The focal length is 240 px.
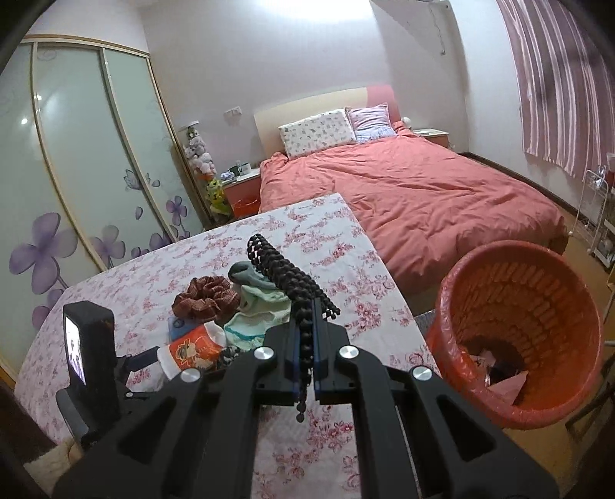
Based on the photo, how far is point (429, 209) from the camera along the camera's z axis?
835 millimetres

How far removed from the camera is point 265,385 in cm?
6.8

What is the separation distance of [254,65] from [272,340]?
8.557 ft

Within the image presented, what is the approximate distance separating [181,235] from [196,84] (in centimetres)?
159.6

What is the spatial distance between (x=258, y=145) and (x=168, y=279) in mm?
2191

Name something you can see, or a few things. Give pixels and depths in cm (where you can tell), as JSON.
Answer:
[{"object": "salmon duvet", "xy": [423, 191], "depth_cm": 100.7}, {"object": "black perforated mesh sheet", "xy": [284, 268]}, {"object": "orange waste basket", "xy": [518, 326]}]

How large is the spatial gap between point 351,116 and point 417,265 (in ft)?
6.389

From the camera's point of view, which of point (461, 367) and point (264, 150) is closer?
point (461, 367)

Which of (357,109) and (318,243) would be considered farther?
(357,109)

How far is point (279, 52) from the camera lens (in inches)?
68.60

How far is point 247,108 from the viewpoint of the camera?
204.4cm

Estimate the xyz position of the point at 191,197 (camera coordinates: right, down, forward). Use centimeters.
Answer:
(-123.8, -58.2, 231.5)

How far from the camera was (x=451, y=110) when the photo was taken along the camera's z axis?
2.143 m

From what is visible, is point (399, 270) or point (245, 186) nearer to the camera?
point (399, 270)

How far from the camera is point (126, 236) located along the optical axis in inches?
49.29

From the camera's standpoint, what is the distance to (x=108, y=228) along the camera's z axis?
1.086 meters

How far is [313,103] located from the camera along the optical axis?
2015 mm

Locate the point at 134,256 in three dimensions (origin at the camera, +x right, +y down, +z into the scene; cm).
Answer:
(-115.8, 3.2, 130.0)
